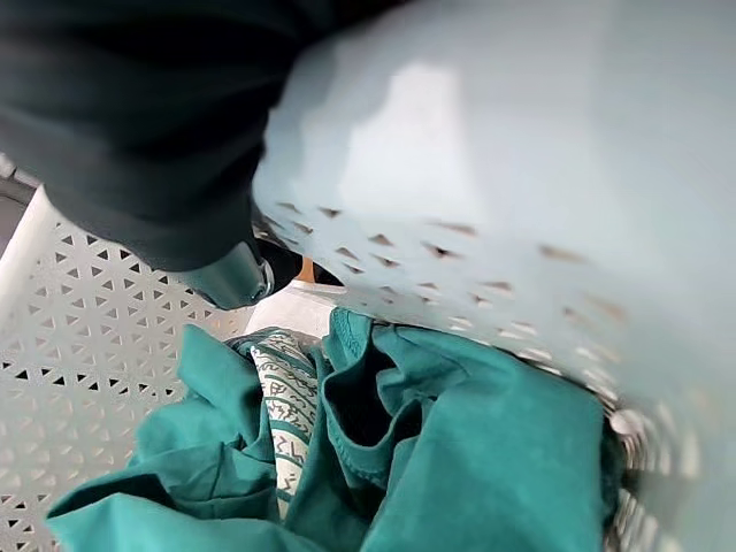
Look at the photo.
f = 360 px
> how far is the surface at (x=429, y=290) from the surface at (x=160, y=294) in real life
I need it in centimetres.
Approx. 20.0 cm
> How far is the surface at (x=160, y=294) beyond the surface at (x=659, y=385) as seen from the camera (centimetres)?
Approx. 16.0 cm
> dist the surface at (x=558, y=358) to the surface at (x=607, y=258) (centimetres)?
Approx. 4.7 cm
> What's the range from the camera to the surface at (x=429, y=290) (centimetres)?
Approx. 7.8 cm
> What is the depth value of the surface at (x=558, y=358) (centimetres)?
Approx. 8.3 cm
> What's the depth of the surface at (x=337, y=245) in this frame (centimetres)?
Approx. 7.4 cm
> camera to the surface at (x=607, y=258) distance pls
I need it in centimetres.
Approx. 4.4 cm
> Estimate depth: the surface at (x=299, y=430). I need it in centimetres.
Approx. 13.4 cm
